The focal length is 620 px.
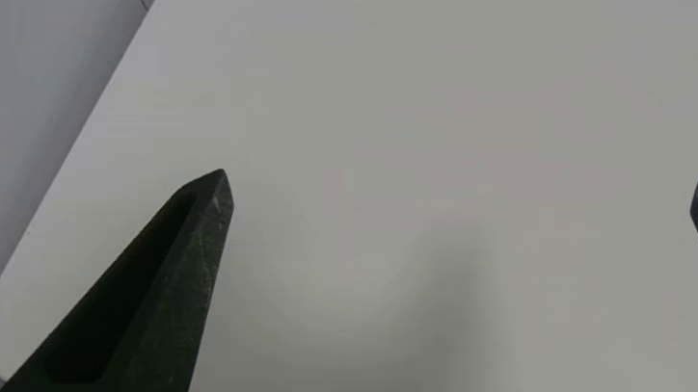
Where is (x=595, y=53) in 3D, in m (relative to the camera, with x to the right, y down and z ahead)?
(0.112, -0.065, 0.273)

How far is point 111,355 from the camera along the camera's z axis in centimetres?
8.3

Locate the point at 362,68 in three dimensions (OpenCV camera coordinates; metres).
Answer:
(0.007, -0.059, 0.290)

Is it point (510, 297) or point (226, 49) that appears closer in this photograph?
point (510, 297)

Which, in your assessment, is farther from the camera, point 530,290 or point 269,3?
point 269,3

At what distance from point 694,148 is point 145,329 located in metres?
0.235

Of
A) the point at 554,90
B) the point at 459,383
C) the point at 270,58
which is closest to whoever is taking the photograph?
the point at 459,383

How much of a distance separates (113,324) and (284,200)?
0.177 m

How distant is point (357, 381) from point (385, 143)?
10.2 centimetres

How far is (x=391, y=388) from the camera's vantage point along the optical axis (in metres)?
0.219

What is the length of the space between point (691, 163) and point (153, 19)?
10.36 inches

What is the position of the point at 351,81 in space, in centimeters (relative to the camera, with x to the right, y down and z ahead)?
(0.2, -5.2, 28.8)

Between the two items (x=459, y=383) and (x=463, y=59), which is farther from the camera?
(x=463, y=59)

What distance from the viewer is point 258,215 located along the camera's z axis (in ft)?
0.860

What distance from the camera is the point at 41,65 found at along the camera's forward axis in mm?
287

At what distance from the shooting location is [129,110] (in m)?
0.300

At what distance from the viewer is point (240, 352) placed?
0.235 metres

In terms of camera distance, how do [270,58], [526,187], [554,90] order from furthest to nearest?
[270,58] → [554,90] → [526,187]

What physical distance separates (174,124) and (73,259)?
7.2cm

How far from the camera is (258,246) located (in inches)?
10.04

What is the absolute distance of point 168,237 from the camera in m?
0.104

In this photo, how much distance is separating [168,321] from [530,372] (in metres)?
0.157

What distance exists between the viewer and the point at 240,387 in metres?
0.229
